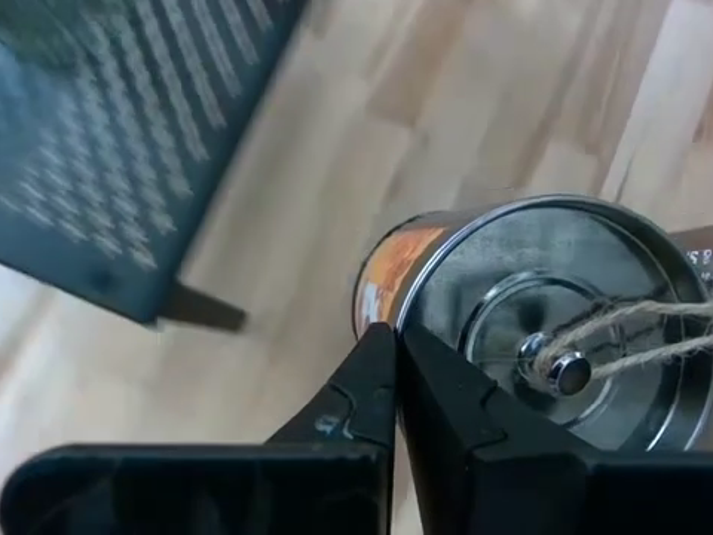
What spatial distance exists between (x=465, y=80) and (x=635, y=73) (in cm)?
12.0

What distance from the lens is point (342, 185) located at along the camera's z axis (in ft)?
1.086

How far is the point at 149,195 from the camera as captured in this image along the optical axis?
0.187m

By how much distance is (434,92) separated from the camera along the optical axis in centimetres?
34.4

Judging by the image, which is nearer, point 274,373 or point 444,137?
point 274,373

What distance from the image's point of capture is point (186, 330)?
312mm

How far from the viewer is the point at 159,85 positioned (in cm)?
19.7

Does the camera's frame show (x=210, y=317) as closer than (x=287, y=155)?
Yes

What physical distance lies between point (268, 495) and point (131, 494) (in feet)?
0.033

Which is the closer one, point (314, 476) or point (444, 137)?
point (314, 476)

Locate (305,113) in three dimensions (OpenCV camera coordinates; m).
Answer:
(-0.037, -0.109, 0.343)

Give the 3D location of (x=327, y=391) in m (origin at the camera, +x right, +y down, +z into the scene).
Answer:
(-0.004, 0.019, 0.073)

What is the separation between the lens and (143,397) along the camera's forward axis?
0.996 ft

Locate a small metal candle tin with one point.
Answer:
[571,335]

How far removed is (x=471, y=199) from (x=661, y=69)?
6.70 inches

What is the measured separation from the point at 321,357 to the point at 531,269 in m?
0.202

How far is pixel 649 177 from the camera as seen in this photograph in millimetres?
326

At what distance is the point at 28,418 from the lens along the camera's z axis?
0.991 feet
